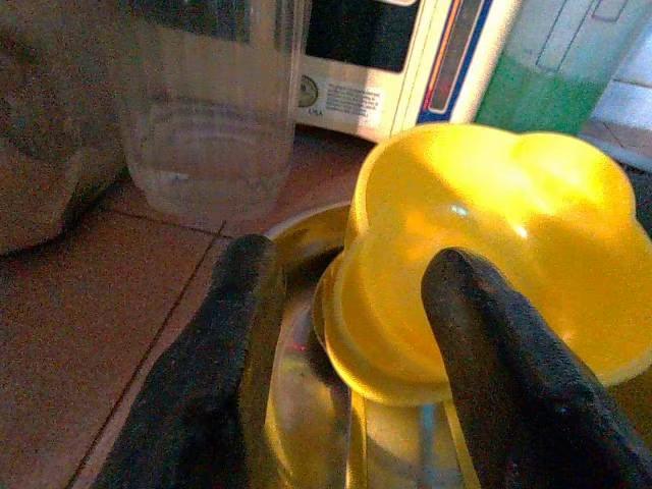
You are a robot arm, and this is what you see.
Input: Estimate the true distance between the point at [165, 284] and the point at [72, 19].
Output: roughly 0.108 m
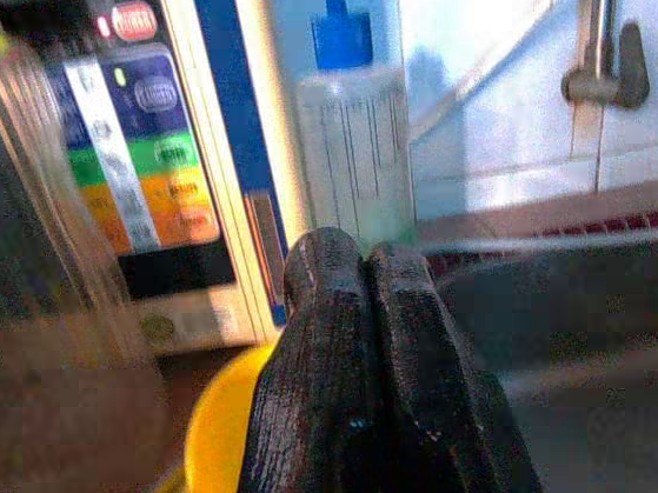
Input: Estimate the true distance between the point at [439, 251] and the point at [5, 273].
Output: roughly 0.315 m
